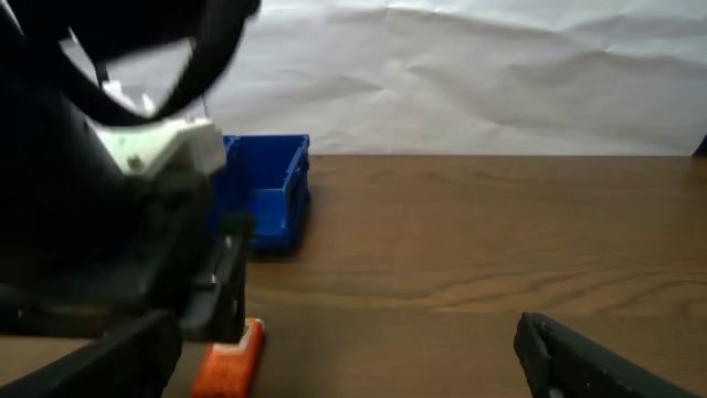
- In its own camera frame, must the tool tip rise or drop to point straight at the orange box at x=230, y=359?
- down
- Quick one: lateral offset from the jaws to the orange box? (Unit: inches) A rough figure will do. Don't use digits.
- four inches left
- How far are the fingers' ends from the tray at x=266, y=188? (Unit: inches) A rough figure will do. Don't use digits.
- seventeen inches
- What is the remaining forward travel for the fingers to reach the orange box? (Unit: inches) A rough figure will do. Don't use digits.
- four inches
